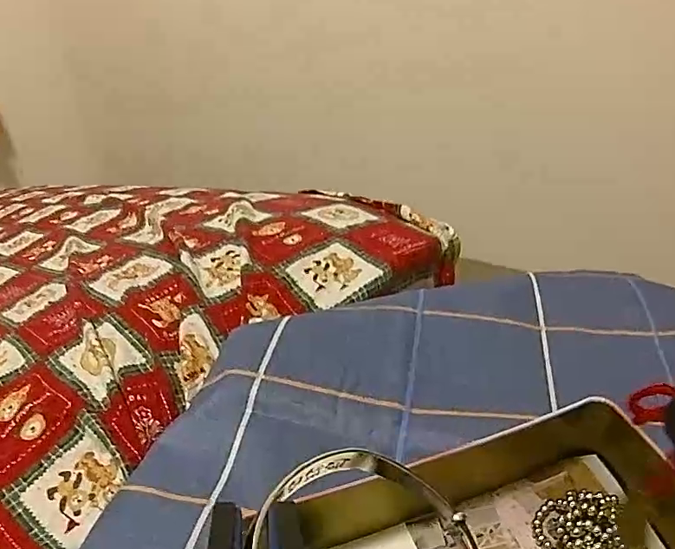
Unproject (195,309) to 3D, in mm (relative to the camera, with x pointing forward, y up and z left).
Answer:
(415, -27, 113)

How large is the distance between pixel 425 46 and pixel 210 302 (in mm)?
1129

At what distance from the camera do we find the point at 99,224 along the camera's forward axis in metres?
0.723

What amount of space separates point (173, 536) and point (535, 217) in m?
1.329

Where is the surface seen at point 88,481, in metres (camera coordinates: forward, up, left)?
(0.286, -0.126, 0.153)

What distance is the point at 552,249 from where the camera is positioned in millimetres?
1387

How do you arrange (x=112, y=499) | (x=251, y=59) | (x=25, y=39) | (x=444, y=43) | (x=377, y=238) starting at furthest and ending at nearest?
(x=25, y=39) → (x=251, y=59) → (x=444, y=43) → (x=377, y=238) → (x=112, y=499)

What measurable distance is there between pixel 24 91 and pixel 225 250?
6.614 feet

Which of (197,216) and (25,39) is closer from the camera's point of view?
(197,216)

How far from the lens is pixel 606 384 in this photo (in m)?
0.313

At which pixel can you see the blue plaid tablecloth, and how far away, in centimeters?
[416, 373], 33.2 centimeters

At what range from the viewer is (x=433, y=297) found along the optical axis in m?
0.397

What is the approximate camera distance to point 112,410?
0.334m

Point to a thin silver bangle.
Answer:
(334, 459)

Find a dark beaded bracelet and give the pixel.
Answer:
[579,528]

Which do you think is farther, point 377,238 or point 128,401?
point 377,238

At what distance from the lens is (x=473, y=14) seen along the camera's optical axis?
1.197m

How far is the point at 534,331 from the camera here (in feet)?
1.190

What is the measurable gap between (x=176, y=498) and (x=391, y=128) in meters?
1.364

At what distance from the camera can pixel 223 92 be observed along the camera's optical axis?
1.722 metres
